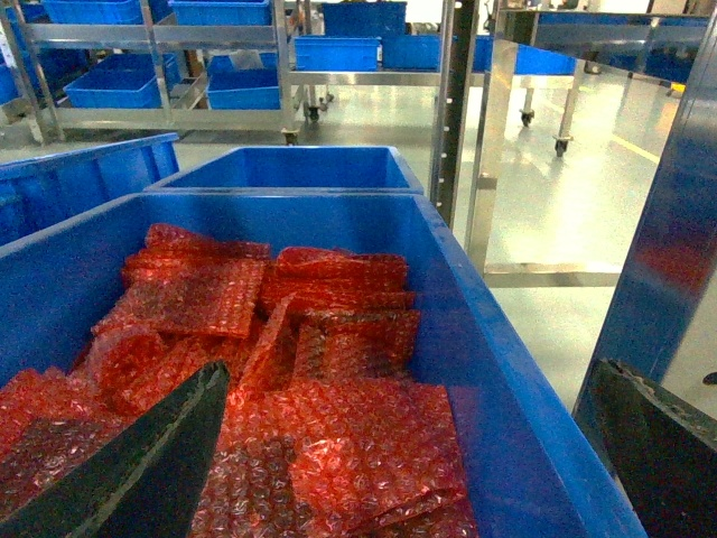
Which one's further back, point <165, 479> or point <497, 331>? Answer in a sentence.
Of point <165, 479> and point <497, 331>, the more remote from the camera is point <497, 331>.
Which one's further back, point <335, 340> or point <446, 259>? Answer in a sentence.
Of point <335, 340> and point <446, 259>, the more remote from the camera is point <335, 340>.
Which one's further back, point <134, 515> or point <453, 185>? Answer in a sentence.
Of point <134, 515> and point <453, 185>, the more remote from the camera is point <453, 185>.
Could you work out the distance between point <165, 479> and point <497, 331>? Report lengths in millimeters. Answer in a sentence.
The segment joining point <165, 479> and point <497, 331> has a length of 181 millimetres.
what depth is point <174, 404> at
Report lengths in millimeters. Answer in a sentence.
The image puts point <174, 404> at a depth of 81 millimetres.
